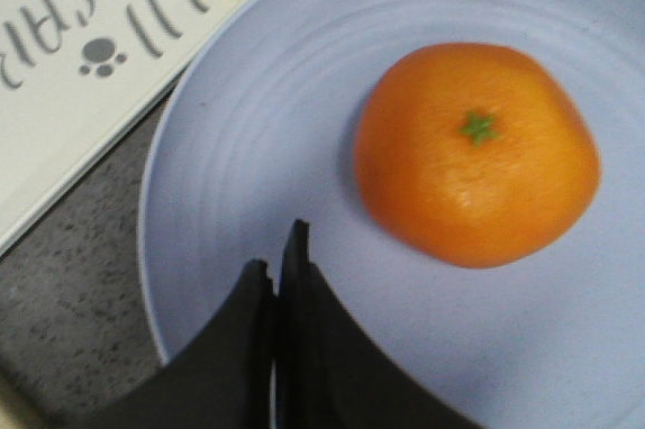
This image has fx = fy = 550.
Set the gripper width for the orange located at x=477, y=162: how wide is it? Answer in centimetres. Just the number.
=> 7.1
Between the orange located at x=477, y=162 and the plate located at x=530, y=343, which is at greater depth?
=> plate
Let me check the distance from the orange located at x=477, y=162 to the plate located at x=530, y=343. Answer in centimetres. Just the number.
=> 8.2
